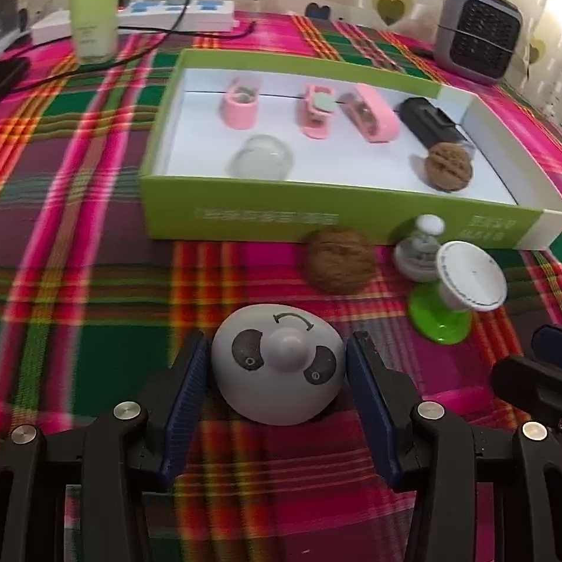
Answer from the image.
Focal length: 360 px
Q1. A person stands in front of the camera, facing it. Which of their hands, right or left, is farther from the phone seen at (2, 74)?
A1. left

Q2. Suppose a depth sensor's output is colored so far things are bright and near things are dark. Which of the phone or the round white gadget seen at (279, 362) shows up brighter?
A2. the phone

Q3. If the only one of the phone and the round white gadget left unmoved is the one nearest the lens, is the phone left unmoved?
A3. no

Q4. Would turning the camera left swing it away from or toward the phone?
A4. toward

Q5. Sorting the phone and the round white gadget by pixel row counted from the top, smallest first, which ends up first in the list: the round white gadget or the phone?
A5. the phone

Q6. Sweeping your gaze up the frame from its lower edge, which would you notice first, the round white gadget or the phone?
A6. the round white gadget

